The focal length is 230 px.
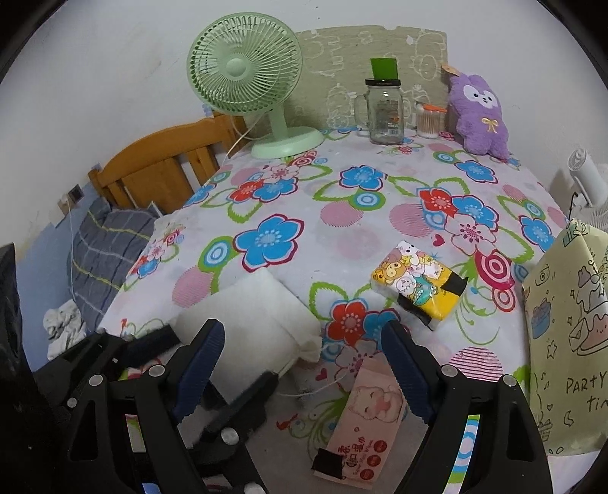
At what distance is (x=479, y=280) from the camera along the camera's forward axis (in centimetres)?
17.8

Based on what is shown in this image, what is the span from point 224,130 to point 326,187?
16.94 inches

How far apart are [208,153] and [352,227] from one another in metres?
0.60

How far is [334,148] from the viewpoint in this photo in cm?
43.9

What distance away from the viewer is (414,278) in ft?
0.55

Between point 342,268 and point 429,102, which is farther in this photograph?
point 429,102

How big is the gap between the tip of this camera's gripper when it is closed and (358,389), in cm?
6.3

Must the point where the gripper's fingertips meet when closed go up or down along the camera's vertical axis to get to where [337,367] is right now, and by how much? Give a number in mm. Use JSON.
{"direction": "down", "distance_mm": 43}

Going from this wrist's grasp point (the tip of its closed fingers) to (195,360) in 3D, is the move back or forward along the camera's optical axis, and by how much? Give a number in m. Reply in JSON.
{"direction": "back", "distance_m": 0.048}

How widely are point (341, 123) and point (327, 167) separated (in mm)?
255

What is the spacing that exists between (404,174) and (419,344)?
0.881ft

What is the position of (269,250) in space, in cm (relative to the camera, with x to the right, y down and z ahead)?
(-3.7, -1.1, 26.1)

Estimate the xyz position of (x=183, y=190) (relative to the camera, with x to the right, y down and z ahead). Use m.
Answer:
(-0.446, -0.264, 0.773)

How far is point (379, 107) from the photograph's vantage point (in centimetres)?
36.2

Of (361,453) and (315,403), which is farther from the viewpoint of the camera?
(315,403)

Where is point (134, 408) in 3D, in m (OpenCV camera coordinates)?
(-0.059, 0.052, 0.054)

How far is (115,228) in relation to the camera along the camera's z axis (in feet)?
2.38

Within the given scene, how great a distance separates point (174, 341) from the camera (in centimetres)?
14.2

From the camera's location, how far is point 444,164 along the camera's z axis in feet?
1.09

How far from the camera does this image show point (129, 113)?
55.9 cm

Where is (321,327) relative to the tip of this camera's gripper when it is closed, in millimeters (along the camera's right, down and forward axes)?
(14, 18, 57)

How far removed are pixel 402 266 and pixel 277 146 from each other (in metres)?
0.39

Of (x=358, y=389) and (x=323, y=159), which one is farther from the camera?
(x=323, y=159)

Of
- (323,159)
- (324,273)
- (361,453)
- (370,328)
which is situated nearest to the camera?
(361,453)

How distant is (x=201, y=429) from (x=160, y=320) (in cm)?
13.4

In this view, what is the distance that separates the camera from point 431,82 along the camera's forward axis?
0.38 m

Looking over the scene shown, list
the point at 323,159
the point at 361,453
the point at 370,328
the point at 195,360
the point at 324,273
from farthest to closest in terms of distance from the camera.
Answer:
the point at 323,159 → the point at 324,273 → the point at 370,328 → the point at 361,453 → the point at 195,360
